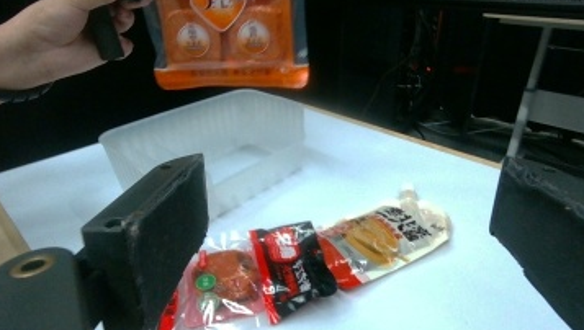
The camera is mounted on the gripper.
(1) Check whether the distance from the camera to the point at 516,53 is below 1m. Answer yes or no.
Solution: no
(2) Roughly how far is the point at 516,53 from the point at 215,272 in the actual scene?
Solution: 2.014m
(3) Which is more close to camera, the point at 367,283 or the point at 64,267?
Solution: the point at 64,267
